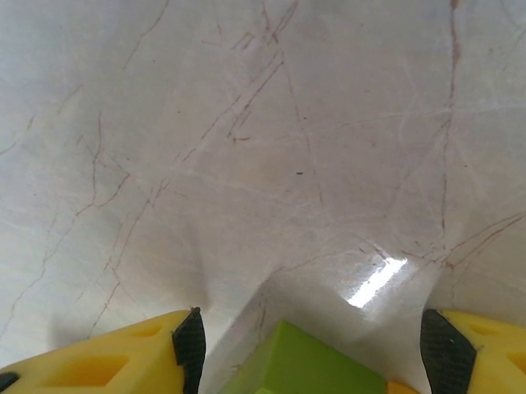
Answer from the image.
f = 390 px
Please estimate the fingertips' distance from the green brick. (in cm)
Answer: Estimated at 1.2 cm.
